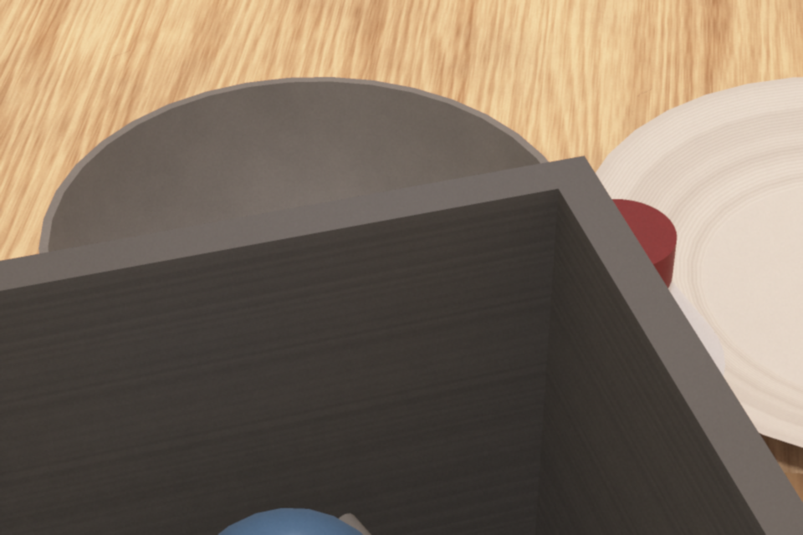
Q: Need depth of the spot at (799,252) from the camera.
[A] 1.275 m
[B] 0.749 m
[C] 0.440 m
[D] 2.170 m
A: B
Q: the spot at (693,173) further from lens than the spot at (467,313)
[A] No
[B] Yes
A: B
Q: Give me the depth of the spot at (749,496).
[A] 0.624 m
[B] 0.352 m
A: B
